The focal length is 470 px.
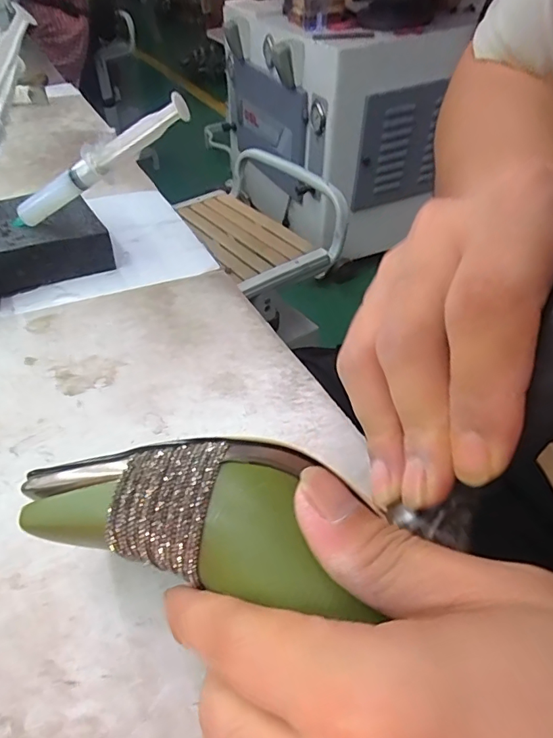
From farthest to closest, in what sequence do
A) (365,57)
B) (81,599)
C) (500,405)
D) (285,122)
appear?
(285,122) → (365,57) → (81,599) → (500,405)

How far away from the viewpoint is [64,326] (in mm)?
316

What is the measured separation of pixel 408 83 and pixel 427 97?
8.0 centimetres

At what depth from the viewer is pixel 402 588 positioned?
113 mm

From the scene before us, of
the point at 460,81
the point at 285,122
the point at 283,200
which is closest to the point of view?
the point at 460,81

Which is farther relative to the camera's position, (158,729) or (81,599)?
(81,599)

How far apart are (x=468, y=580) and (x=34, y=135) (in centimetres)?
68.0

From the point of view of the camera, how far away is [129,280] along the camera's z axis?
358 millimetres

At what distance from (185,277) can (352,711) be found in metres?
0.32

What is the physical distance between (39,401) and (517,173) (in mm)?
249

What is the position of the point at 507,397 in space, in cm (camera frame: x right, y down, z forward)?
(6.1, 0.9, 13.2)

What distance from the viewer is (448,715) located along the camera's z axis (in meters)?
0.08

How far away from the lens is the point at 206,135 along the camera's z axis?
2.67m

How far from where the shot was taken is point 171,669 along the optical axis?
166 millimetres

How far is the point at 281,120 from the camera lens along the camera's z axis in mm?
1578

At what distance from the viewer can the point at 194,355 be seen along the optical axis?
296mm

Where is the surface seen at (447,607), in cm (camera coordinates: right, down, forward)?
(3.9, 5.5, 10.7)

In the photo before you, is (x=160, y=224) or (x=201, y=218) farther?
(x=201, y=218)

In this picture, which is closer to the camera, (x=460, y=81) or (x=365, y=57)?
(x=460, y=81)

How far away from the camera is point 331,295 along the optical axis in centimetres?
162.0

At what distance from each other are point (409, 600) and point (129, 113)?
8.298 ft

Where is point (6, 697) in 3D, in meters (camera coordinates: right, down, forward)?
(-0.101, 0.122, 0.153)

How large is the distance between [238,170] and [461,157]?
0.89m
